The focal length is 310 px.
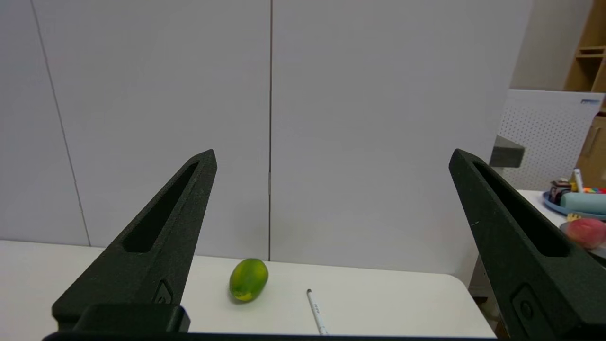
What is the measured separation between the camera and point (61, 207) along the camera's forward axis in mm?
645

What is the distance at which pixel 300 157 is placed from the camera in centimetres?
56.6

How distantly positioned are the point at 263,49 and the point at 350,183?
0.28m

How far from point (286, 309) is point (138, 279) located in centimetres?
52.6

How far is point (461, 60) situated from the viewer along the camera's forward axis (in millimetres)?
487

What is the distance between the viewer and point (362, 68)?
500 millimetres

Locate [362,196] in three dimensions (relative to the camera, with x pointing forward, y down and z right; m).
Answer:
(0.590, 0.046, 0.110)

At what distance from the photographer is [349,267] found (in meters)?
0.66

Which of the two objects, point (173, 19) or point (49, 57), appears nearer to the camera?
point (173, 19)

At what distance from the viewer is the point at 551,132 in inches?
46.59

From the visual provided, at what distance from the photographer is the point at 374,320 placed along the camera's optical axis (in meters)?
0.53

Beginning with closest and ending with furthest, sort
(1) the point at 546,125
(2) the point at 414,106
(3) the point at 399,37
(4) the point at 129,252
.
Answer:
1. (4) the point at 129,252
2. (3) the point at 399,37
3. (2) the point at 414,106
4. (1) the point at 546,125

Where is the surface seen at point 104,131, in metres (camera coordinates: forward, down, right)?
(0.570, -0.077, -0.375)

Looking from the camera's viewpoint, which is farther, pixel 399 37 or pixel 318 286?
pixel 318 286

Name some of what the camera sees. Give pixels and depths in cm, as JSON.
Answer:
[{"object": "white pen", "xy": [316, 312], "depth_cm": 53.4}, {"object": "green ball", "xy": [248, 279], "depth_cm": 53.4}]

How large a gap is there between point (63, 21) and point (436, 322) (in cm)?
80.9

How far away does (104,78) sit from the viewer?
532 millimetres

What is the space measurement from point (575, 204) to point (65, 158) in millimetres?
1328
